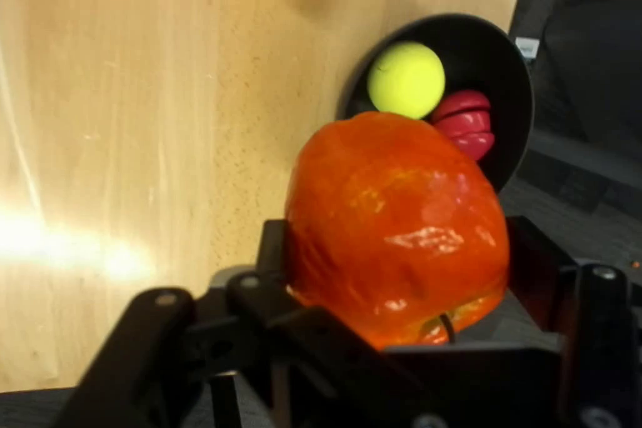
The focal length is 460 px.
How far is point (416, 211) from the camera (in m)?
0.133
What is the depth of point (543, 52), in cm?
143.0
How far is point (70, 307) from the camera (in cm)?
39.5
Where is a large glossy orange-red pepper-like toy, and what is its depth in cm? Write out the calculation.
Pixel: (399, 206)
Opposite edges: (290, 234), (505, 223)
Apparent size = √((505 - 290)² + (234 - 223)²) = 215 px
Physical size ≈ 6.7 cm
Depth = focal length × physical size / apparent size = 460 × 6.7 / 215 = 14.3 cm
